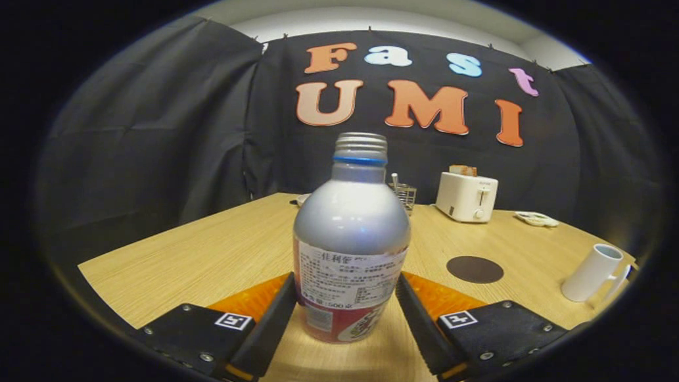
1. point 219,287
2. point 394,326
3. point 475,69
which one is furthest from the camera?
point 475,69

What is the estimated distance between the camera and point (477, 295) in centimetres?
22.6

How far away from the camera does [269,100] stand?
1.08m

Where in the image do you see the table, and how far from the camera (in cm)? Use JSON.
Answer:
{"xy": [210, 259], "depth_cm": 31.4}

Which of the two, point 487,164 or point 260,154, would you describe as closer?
point 487,164

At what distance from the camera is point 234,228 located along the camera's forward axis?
1.493ft

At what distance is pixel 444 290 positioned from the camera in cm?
10.9

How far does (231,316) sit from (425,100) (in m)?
1.03

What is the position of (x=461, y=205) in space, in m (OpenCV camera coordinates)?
(0.345, 0.043, 0.538)

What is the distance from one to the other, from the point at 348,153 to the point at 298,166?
0.99 metres

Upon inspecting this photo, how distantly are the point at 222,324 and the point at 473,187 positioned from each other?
620 mm

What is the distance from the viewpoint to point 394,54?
858 millimetres

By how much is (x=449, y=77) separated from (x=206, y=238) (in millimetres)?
1166

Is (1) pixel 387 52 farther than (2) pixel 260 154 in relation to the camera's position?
No

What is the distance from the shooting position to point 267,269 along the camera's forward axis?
0.31 meters

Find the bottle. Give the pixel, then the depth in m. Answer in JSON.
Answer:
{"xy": [350, 239], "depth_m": 0.107}

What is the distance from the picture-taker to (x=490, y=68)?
70.7 cm

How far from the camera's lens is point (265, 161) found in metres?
1.12

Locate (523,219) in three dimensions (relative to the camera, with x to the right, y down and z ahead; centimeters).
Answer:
(60.7, 9.8, 51.0)
